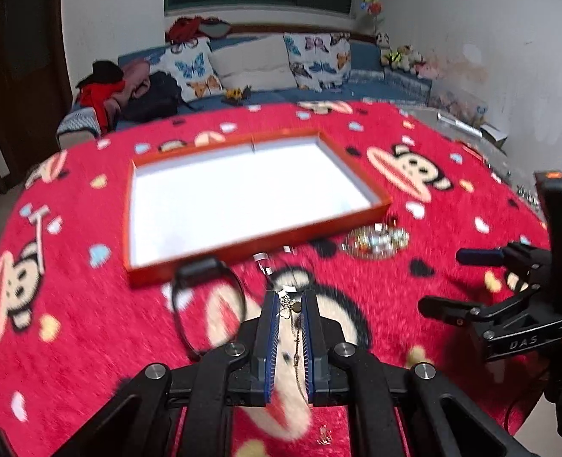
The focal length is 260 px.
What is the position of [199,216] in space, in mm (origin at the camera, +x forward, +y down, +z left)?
(296, -14, 95)

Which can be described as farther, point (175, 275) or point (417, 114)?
point (417, 114)

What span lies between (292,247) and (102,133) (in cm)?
135.1

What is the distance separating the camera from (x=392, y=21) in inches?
71.41

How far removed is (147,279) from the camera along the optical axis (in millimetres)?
225

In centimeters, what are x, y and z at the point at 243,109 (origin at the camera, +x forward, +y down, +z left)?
(53.2, -26.1, 8.3)

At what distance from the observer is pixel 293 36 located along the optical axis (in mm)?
1575

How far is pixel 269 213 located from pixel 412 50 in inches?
95.81

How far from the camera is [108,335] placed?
19.0 cm

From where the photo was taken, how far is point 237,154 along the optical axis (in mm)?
387

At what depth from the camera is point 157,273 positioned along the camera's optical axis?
0.22 meters

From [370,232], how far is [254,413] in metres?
0.23

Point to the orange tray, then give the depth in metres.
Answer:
(377,212), 0.301 metres

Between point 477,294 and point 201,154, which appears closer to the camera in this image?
point 477,294

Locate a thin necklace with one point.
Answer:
[297,334]

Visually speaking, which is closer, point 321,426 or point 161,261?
point 321,426

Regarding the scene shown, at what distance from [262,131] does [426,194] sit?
1.001ft

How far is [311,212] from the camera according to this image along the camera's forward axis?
1.031 ft

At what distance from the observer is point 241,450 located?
0.458 feet
